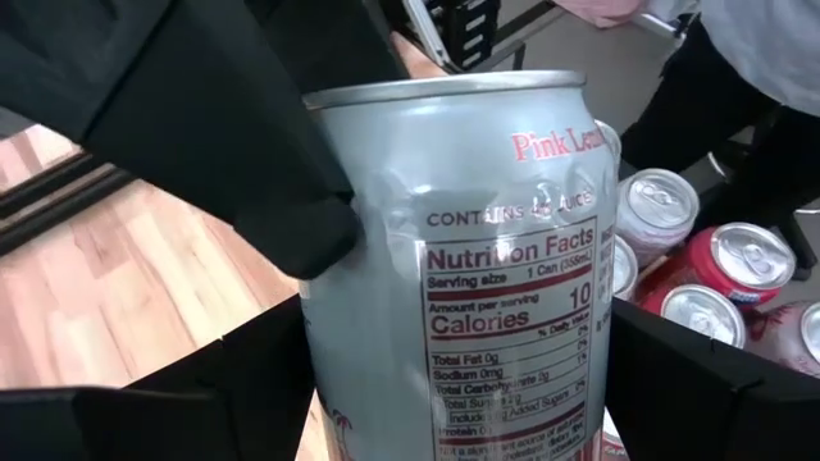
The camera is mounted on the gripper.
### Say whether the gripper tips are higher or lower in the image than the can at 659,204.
Lower.

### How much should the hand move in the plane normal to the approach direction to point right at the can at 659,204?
Right by 0.186 m, then down by 0.034 m.

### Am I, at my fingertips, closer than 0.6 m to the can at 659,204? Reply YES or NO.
YES.

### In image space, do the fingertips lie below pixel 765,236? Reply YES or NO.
YES.

